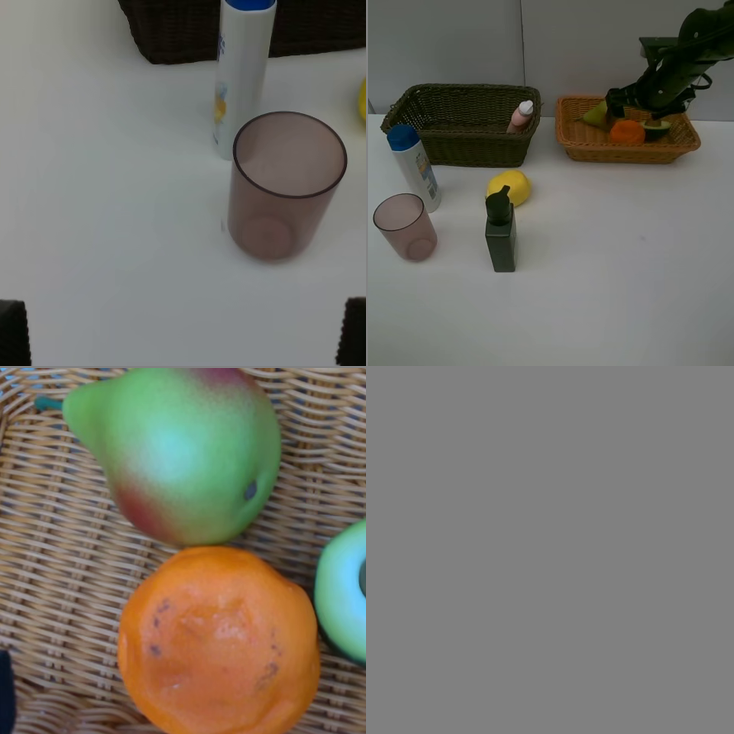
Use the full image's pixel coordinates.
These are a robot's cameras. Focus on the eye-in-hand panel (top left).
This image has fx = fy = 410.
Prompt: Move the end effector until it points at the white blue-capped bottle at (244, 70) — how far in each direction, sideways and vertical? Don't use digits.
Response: Right: six centimetres, then up: four centimetres.

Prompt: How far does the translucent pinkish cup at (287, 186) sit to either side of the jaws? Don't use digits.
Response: Right: nine centimetres.

